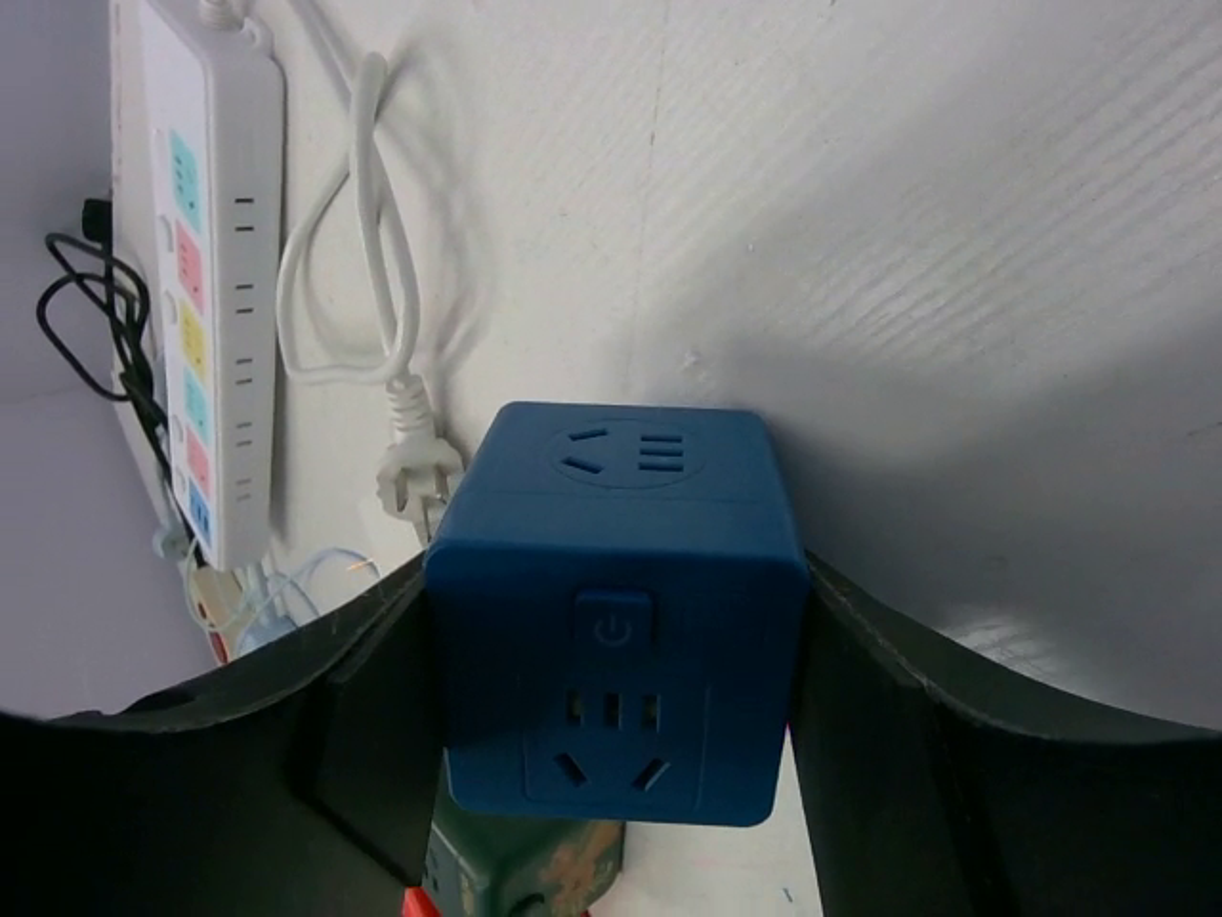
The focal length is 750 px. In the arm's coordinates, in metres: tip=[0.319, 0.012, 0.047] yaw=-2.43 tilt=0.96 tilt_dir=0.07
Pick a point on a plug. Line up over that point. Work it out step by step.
Plug: at (617, 581)
Where the gripper would land: (748, 507)
Offset right in the picture ≈ 0.025 m (as if seen from straight overhead; perspective puts the point's pixel left of the landing spot)
Offset up in the picture ≈ 0.014 m (as if seen from straight overhead; perspective puts the point's pixel below the landing spot)
Picture right, in the arm's axes = (cos(yaw), sin(yaw)) = (cos(-2.43), sin(-2.43)) = (-0.757, -0.653)
Picture up, in the arm's axes = (-sin(yaw), cos(yaw)) = (0.653, -0.757)
Move = offset right × picture right + offset up × picture up = 0.025 × (-0.757, -0.653) + 0.014 × (0.653, -0.757) = (-0.010, -0.027) m
Target = tip + move = (0.319, 0.012) + (-0.010, -0.027) = (0.309, -0.015) m
Length of the move = √((-0.010)² + (-0.027)²) = 0.029 m
Lined up to begin with (within 0.02 m)? 0.029 ≥ 0.02, so no
